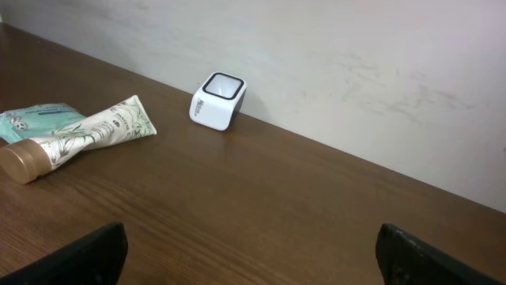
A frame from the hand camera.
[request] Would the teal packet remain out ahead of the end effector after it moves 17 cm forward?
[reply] yes
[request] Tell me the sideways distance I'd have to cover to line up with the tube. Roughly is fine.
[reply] 25 cm to the left
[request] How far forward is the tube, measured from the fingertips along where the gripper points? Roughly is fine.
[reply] 19 cm
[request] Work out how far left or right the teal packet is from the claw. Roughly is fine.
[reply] 31 cm to the left
